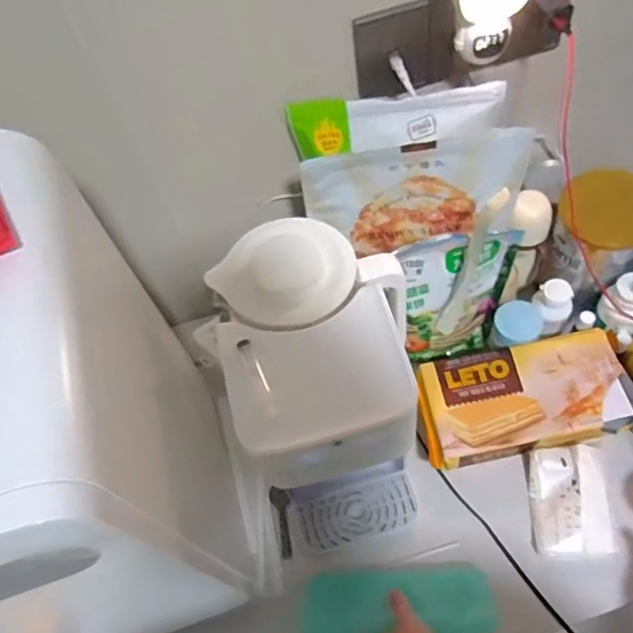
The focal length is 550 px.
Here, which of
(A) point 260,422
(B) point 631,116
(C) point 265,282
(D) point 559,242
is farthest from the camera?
(B) point 631,116

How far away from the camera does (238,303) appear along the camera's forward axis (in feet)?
1.747

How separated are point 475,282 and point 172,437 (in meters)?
0.412

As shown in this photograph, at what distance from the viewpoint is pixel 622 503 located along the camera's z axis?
61.6cm

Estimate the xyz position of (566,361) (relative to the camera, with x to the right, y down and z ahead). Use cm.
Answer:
(32.4, 6.2, 68.2)

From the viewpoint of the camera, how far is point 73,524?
0.996 ft

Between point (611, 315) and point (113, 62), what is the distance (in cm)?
70.4

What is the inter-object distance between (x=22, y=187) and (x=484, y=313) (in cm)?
54.2

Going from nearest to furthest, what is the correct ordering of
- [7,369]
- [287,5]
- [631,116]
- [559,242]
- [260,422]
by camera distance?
[7,369], [260,422], [559,242], [287,5], [631,116]

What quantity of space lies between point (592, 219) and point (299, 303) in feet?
1.280

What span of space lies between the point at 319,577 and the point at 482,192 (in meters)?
0.484

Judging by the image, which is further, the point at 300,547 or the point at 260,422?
the point at 300,547

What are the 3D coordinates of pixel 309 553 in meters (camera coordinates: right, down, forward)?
(-0.009, 0.298, 0.640)

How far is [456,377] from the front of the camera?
2.292ft

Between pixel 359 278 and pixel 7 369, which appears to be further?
pixel 359 278

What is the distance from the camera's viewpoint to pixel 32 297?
380mm

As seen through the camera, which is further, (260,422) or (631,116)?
(631,116)

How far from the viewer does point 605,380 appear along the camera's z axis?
0.666 metres

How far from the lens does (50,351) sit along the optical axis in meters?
0.365

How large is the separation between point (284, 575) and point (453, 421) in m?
0.285

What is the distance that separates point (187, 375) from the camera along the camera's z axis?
26.20 inches

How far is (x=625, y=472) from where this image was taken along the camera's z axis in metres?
0.635

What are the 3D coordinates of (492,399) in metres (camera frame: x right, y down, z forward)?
(0.228, 0.110, 0.676)
